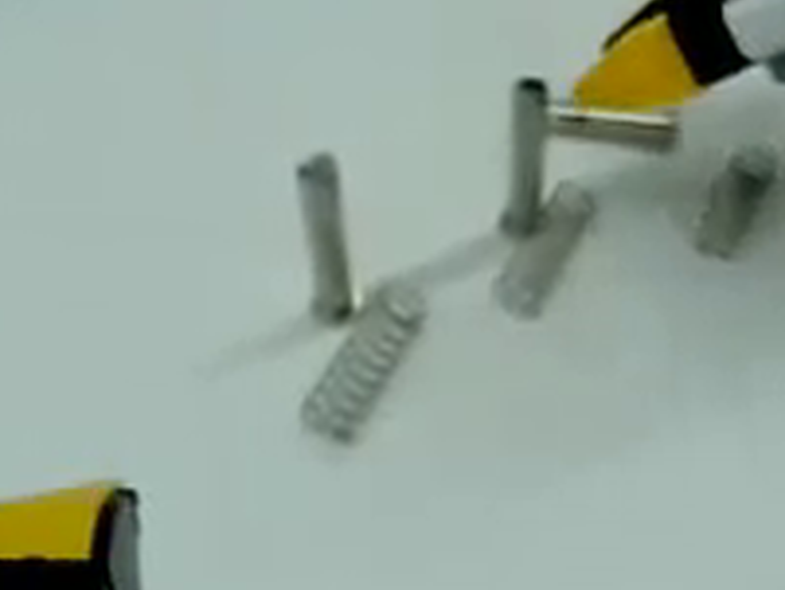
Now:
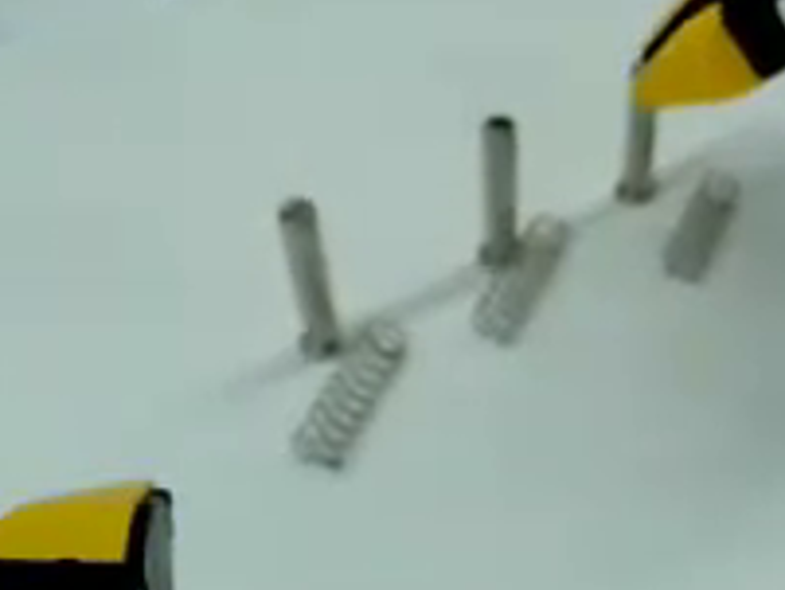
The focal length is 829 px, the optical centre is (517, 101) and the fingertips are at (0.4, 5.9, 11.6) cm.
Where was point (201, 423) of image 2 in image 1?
[204, 391]
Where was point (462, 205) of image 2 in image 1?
[489, 168]
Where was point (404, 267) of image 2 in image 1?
[423, 233]
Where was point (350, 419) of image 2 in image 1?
[363, 389]
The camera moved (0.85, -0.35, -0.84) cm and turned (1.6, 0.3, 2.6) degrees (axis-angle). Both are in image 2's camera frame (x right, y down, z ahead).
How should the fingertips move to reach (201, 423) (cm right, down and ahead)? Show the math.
Match in image 1: (204, 391)
Lens distortion: too large to triangulate
Depth by eye ≈ 23.2 cm
Right of the camera ≈ -9.9 cm
Down from the camera ≈ 10.1 cm
From the fingertips = (right, down, depth) − fingertips = (-9.9, 10.1, 23.2) − (0.4, 5.9, 11.6) = (-10.3, 4.2, 11.6) cm
Between the fingers? no
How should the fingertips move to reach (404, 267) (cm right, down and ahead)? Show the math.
Match in image 1: (423, 233)
Lens distortion: too large to triangulate
Depth by eye ≈ 29.5 cm
Right of the camera = (x − centre x) × depth / focal length = (404 − 517) × 29.5 / 829 = -4.0 cm
Down from the camera = (y − centre y) × depth / focal length = (267 − 101) × 29.5 / 829 = 5.9 cm
From the fingertips = (right, down, depth) − fingertips = (-4.0, 5.9, 29.5) − (0.4, 5.9, 11.6) = (-4.4, 0.0, 17.9) cm
Between the fingers? no
